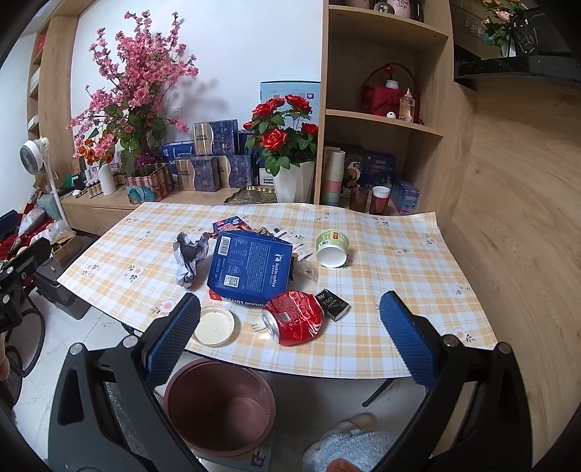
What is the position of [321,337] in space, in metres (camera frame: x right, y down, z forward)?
(0.055, 0.190, 0.372)

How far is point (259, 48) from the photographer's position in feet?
2.576

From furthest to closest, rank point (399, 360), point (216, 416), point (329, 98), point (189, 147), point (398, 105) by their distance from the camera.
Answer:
point (189, 147) → point (329, 98) → point (398, 105) → point (216, 416) → point (399, 360)

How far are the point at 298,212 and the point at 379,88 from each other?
1.961 feet

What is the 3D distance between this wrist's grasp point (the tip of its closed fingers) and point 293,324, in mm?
265

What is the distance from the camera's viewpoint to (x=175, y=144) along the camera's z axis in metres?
1.038

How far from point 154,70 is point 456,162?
1324 millimetres

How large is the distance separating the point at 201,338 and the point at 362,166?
2.792 ft

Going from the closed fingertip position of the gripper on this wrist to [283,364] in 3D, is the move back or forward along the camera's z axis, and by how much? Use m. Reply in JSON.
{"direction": "forward", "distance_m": 0.196}

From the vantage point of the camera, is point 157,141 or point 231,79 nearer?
point 231,79

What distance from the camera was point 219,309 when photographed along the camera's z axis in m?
0.406

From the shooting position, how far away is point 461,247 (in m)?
0.616

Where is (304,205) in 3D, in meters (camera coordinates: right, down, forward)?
(0.048, -0.097, 0.797)

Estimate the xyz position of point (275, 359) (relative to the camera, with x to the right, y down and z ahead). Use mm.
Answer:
(-26, 214, 332)

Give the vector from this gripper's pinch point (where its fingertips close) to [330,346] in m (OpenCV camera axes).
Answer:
(0.070, 0.165, 0.226)

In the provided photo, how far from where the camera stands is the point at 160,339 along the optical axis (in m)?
0.069

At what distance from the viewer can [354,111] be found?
0.862 meters

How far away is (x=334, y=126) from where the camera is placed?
926 millimetres

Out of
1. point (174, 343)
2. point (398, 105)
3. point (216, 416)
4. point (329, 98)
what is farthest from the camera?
point (329, 98)

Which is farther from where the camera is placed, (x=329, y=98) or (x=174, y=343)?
(x=329, y=98)

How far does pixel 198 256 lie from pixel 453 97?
35.60 inches

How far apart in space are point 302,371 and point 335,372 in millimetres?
54

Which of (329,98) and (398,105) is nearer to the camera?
(398,105)

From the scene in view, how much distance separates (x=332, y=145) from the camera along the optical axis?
922 mm

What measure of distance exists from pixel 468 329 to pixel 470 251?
0.325 meters

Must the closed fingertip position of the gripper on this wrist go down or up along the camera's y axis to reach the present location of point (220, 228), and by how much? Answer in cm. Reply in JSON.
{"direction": "up", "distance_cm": 4.8}

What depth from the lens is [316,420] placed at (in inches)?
22.51
